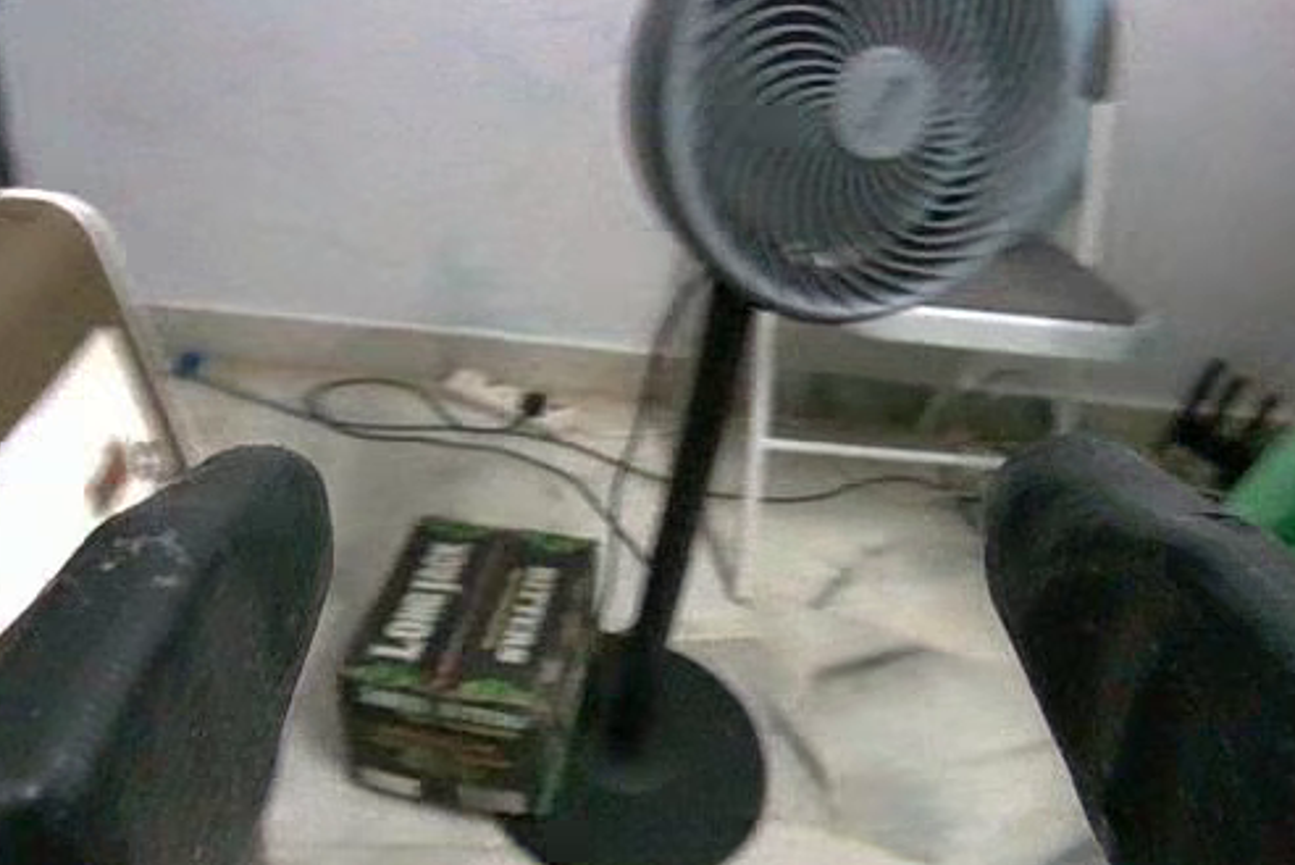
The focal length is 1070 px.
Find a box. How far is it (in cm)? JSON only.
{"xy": [463, 671], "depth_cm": 89.4}
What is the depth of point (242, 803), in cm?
8.2
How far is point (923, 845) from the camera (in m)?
1.001
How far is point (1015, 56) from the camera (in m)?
0.613
